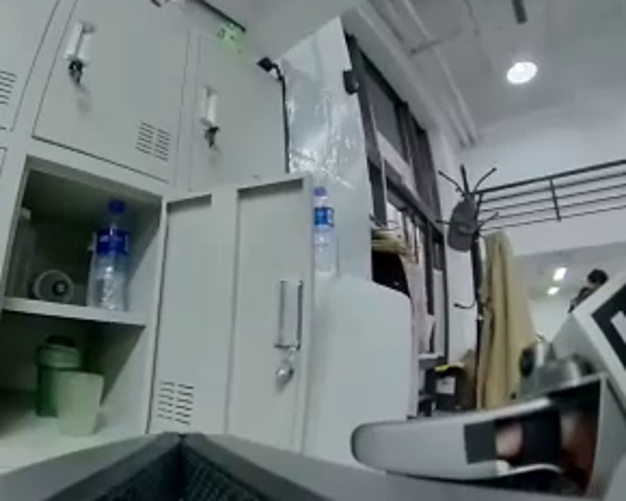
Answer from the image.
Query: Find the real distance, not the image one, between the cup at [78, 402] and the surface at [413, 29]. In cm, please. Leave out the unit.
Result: 562.2
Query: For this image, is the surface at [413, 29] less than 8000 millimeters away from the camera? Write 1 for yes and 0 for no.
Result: 1
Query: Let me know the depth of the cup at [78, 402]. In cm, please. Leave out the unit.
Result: 37.9
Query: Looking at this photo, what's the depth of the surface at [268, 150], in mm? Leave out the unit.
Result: 812
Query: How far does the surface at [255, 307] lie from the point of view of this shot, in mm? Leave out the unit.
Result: 457
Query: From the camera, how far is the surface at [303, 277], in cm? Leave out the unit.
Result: 45.0
